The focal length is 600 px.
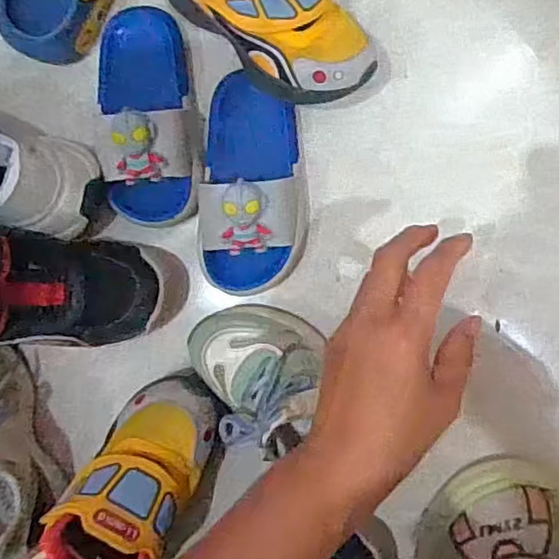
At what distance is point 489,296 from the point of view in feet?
1.525

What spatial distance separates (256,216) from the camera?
1.437 ft

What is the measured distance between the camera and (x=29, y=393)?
1.631ft

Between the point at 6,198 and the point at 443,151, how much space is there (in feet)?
1.102

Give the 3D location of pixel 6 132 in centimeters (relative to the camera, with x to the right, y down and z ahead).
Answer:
(-20.0, -11.0, 46.1)

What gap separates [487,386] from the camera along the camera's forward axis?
46.4cm

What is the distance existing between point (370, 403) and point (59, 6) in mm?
382

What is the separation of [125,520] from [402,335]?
0.794 feet

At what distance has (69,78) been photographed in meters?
0.490

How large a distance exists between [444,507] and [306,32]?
356 millimetres

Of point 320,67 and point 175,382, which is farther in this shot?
point 175,382

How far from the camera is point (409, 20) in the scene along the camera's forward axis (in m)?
0.464

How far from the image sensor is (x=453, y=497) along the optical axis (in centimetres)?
45.2

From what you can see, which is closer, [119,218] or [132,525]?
[132,525]

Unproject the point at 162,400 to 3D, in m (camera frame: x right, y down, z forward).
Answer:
(-0.081, 0.083, 0.453)

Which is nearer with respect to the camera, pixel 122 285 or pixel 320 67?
pixel 320 67

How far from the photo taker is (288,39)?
1.328 feet

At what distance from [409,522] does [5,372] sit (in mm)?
324

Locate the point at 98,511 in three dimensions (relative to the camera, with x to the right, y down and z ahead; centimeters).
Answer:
(-11.2, 14.4, 42.1)

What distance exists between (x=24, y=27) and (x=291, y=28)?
217 millimetres

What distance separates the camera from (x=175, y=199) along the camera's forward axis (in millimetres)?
471
